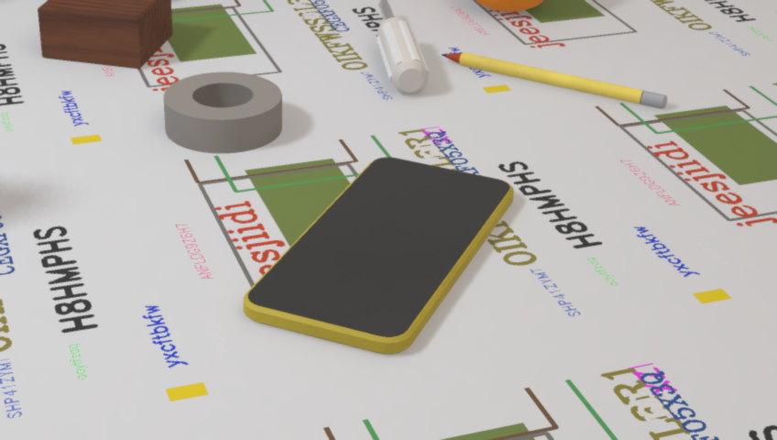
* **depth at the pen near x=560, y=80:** 809mm
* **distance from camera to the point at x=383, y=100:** 790mm
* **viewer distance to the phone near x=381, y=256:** 624mm
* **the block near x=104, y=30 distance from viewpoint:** 811mm
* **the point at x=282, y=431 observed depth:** 526mm
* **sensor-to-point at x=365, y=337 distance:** 570mm
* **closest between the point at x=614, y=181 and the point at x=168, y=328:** the point at x=168, y=328
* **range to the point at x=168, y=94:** 742mm
